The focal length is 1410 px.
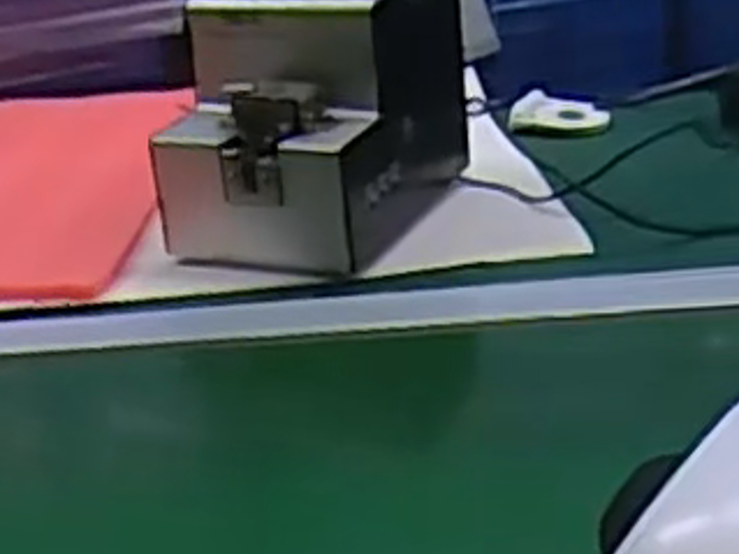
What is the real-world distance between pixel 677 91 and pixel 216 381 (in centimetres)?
54.2

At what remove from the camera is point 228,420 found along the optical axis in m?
1.364

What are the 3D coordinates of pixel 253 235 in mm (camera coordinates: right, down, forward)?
(-67, -24, 809)

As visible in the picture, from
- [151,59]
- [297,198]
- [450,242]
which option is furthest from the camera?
[151,59]

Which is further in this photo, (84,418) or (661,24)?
(84,418)

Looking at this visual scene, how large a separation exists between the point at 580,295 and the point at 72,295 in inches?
11.57

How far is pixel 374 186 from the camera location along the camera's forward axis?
2.645 ft

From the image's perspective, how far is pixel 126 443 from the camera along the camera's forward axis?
1.379 m

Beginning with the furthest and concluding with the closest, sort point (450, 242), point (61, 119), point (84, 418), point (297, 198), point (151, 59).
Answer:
point (84, 418), point (151, 59), point (61, 119), point (450, 242), point (297, 198)

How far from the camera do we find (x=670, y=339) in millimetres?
1284

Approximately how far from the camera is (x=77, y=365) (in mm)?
1345

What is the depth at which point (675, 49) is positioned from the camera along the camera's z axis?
120.4 cm

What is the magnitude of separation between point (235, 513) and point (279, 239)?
25.16 inches

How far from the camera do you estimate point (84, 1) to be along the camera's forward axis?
1167mm

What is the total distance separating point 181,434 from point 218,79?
60.7 centimetres

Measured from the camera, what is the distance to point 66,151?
1039 millimetres

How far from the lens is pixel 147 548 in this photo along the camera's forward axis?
4.531 feet

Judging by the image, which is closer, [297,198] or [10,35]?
[297,198]

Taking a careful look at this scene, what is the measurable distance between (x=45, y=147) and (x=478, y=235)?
0.354m

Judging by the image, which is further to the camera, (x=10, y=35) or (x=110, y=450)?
(x=110, y=450)

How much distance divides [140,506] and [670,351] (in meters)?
0.531

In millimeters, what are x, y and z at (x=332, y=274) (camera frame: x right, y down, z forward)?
(-21, -1, 801)

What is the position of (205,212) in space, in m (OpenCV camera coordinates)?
(-0.095, -0.038, 0.818)
